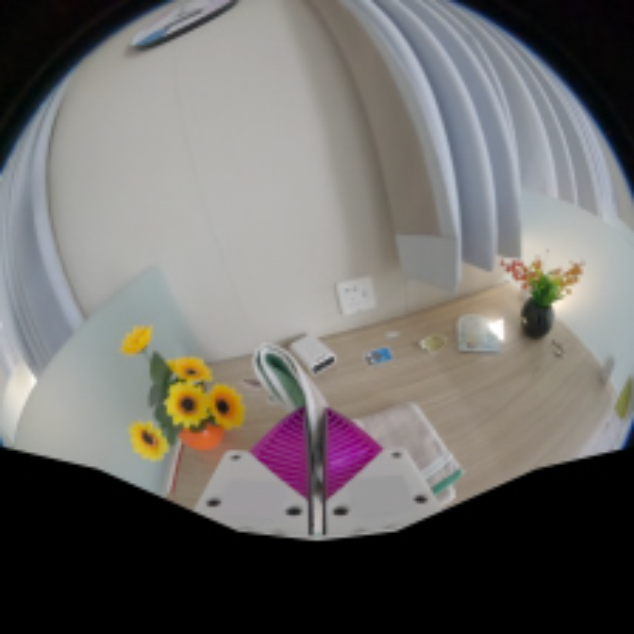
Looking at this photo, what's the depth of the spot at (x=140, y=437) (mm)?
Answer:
253 mm.
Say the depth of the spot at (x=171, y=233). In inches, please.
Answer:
Approximately 18.3 in.
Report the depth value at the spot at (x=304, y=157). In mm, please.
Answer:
430 mm.
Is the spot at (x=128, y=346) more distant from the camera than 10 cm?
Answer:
yes
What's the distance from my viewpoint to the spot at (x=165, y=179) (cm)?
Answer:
40.0 cm.
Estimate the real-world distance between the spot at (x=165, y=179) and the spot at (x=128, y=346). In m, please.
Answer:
The distance is about 0.370 m.
